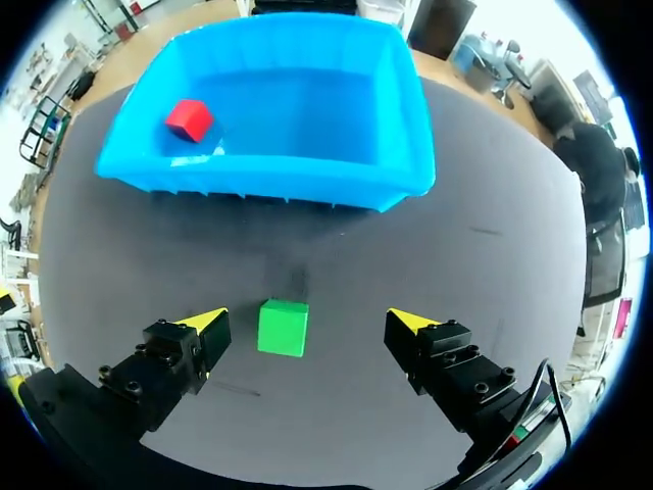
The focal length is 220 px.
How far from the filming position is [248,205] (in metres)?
0.162

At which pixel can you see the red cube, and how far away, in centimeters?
[188, 119], 14.0 centimeters

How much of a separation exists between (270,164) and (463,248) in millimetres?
168

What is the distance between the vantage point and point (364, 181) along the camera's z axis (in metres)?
0.093

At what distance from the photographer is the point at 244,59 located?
0.521ft

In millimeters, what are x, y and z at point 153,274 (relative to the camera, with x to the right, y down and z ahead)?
(-149, 33, 157)

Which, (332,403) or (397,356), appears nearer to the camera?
(397,356)

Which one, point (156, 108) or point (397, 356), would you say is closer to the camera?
point (397, 356)

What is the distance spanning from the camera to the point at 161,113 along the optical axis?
145mm

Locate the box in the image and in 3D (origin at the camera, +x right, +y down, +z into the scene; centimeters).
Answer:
(306,189), at (-0.5, -2.9, 12.9)

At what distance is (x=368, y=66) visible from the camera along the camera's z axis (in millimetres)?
162

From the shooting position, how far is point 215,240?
160mm

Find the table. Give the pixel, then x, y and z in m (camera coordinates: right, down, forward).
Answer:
(490,266), at (0.166, 0.028, 0.154)

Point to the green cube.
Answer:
[283,327]

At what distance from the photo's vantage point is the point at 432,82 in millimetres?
179

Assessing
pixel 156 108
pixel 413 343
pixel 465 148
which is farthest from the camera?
pixel 465 148

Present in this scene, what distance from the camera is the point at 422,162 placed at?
93 mm

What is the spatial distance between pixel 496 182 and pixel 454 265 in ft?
0.372

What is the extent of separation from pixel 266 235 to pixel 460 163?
0.190 m

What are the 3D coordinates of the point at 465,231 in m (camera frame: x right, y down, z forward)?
(0.134, -0.006, 0.158)

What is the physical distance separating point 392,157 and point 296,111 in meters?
0.100
